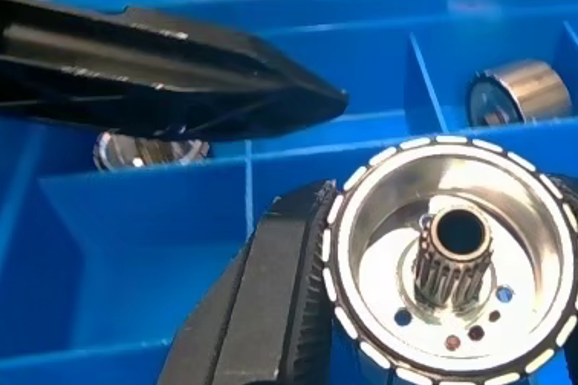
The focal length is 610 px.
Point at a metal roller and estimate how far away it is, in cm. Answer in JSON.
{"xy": [456, 283], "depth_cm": 7.8}
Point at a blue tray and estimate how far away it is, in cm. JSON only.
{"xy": [34, 240], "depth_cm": 15.0}
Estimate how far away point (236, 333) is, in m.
0.064
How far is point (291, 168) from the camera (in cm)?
16.9
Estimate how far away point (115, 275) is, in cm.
17.9
